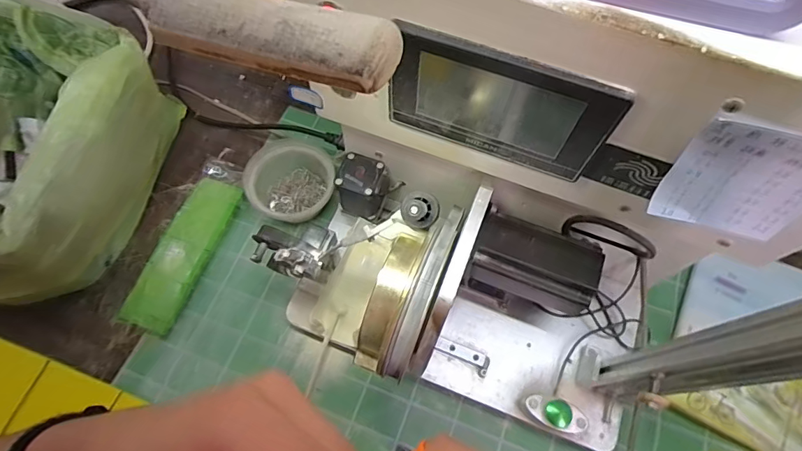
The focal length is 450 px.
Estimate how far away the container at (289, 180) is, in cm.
52.7
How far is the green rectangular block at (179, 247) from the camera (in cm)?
50.8
